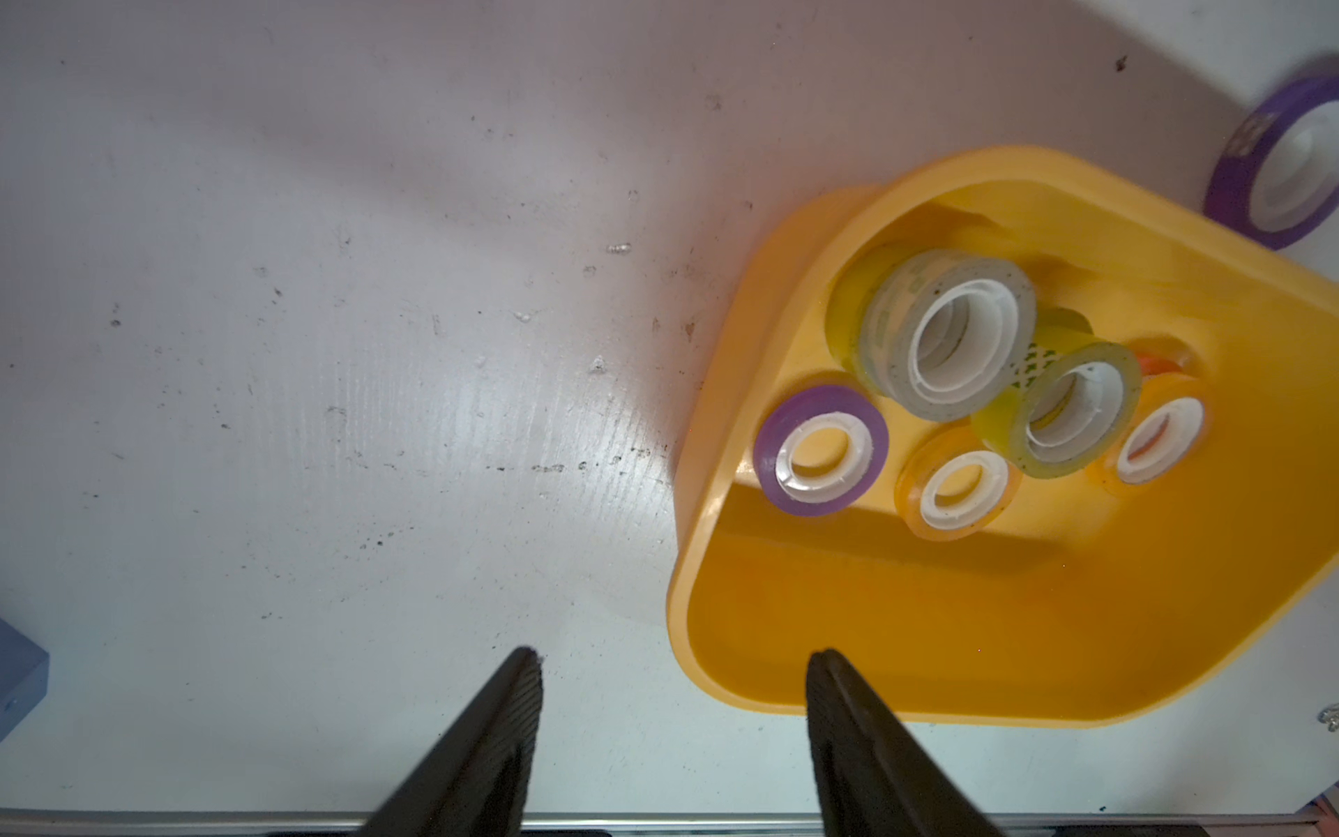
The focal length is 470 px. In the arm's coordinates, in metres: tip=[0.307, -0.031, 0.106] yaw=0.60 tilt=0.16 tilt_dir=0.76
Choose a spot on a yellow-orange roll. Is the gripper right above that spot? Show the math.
Yellow-orange roll: pixel (941, 518)
Going straight down, the gripper lands at: (629, 441)
Offset right in the picture ≈ 0.140 m
Offset up in the picture ≈ -0.045 m
Picture right, in the arm's axes = (cos(yaw), sin(yaw)) = (cos(0.60), sin(0.60)) = (0.825, 0.565)
Picture up, in the arm's axes = (-sin(yaw), cos(yaw)) = (-0.565, 0.825)
Move = offset right * picture right + offset up * picture up = 0.140 * (0.825, 0.565) + (-0.045) * (-0.565, 0.825) = (0.141, 0.042) m
Goal = tip + move = (0.307, -0.031) + (0.141, 0.042) = (0.448, 0.011) m
Length of the move = sqrt(0.141^2 + 0.042^2) = 0.147 m
Lined up (within 0.02 m)? 0.147 >= 0.02, so no
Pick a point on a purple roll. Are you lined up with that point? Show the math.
Purple roll: pixel (825, 408)
Going straight down, the gripper lands at: (629, 441)
Offset right in the picture ≈ 0.074 m
Offset up in the picture ≈ 0.012 m
Picture right, in the arm's axes = (cos(yaw), sin(yaw)) = (cos(0.60), sin(0.60)) = (0.825, 0.565)
Picture up, in the arm's axes = (-sin(yaw), cos(yaw)) = (-0.565, 0.825)
Move = offset right * picture right + offset up * picture up = 0.074 * (0.825, 0.565) + 0.012 * (-0.565, 0.825) = (0.054, 0.052) m
Goal = tip + move = (0.307, -0.031) + (0.054, 0.052) = (0.361, 0.021) m
Length of the move = sqrt(0.054^2 + 0.052^2) = 0.075 m
Lined up (within 0.02 m)? 0.075 >= 0.02, so no
